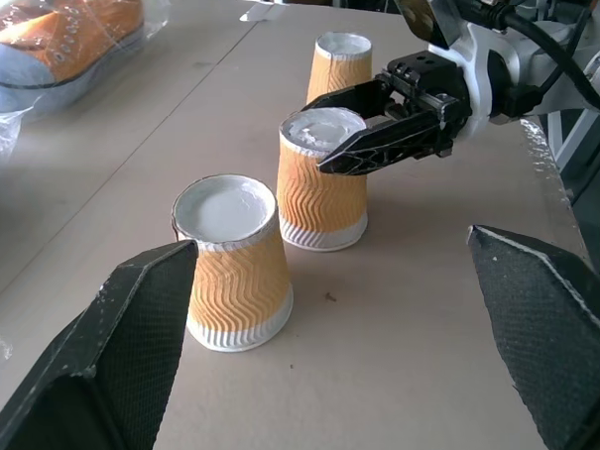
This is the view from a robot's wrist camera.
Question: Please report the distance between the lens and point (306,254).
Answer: approx. 28.4 centimeters

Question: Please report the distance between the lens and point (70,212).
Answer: approx. 30.9 centimeters

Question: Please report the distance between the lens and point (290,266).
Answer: approx. 27.7 centimeters

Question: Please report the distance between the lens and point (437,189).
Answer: approx. 33.7 centimeters

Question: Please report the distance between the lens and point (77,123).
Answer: approx. 39.9 centimeters

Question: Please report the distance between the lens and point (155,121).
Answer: approx. 40.6 centimeters

